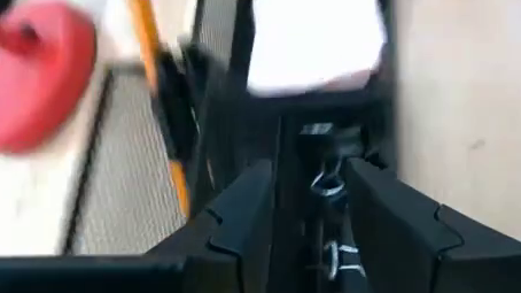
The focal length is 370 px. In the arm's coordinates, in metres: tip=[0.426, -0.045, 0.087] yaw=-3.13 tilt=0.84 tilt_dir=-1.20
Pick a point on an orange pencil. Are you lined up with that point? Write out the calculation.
Orange pencil: pixel (146, 32)
Going straight down, the gripper lands at: (359, 213)
Gap right in the image ≈ -0.058 m
Gap up in the image ≈ 0.058 m
Image right, in the arm's axes = (cos(yaw), sin(yaw)) = (cos(-3.13), sin(-3.13)) = (-1.000, -0.012)
Image up, in the arm's axes = (-sin(yaw), cos(yaw)) = (0.012, -1.000)
Move = gap right × image right + gap up × image up = -0.058 × (-1.000, -0.012) + 0.058 × (0.012, -1.000) = (0.059, -0.057) m
Target = tip + move = (0.426, -0.045) + (0.059, -0.057) = (0.485, -0.102) m
Distance to move = √(0.059² + (-0.057)²) = 0.082 m
Lined up (within 0.02 m)? 0.082 ≥ 0.02, so no
